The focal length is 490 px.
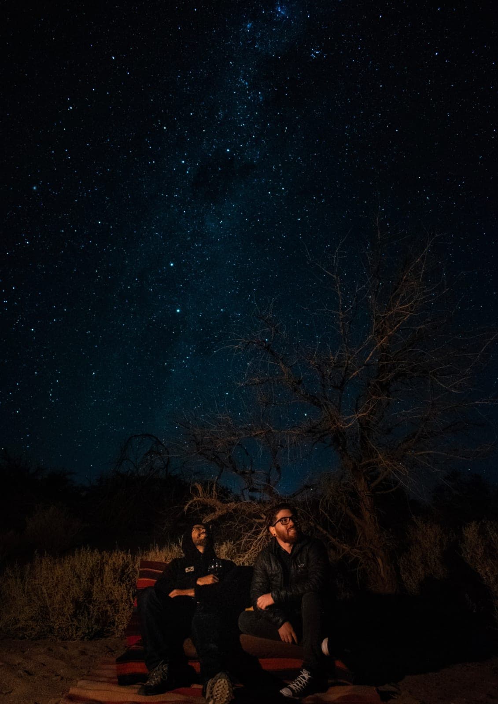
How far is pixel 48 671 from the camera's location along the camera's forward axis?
197 inches

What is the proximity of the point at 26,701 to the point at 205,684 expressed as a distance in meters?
1.67

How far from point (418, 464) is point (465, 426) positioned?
3.17 feet

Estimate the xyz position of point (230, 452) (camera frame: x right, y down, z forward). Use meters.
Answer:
(-0.32, 1.77, 8.59)

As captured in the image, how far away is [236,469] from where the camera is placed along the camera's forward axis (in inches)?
344

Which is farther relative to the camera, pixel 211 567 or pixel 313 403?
pixel 313 403

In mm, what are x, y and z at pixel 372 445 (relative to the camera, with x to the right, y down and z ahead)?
(1947, 1485, 7727)

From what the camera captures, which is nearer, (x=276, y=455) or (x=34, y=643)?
(x=34, y=643)

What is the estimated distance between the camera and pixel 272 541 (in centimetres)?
503

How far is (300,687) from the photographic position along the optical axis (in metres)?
3.92

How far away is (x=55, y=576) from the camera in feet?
23.5

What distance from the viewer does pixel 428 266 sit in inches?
305

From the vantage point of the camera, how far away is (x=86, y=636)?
20.5 feet

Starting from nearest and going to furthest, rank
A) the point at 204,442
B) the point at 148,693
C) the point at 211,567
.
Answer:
1. the point at 148,693
2. the point at 211,567
3. the point at 204,442

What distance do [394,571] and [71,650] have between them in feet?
16.9

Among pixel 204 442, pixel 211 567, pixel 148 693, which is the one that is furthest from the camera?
pixel 204 442

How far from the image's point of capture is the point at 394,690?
4.49 m

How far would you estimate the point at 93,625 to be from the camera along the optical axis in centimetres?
641

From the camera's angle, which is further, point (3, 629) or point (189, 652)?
point (3, 629)

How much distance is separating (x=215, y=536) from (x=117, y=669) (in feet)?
19.1

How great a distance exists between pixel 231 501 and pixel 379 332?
4061mm

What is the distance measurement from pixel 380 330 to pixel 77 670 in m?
6.00

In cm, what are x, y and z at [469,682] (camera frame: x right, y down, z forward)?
(220, 330, 488)
